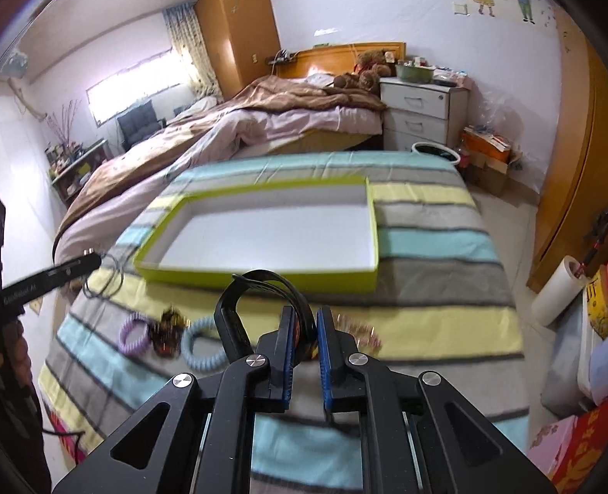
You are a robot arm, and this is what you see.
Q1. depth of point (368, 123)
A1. It's about 110.2 cm away.

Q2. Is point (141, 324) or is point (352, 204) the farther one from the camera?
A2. point (352, 204)

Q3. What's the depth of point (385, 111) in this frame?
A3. 111.2 cm from the camera.

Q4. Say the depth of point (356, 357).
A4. 7.7 cm.

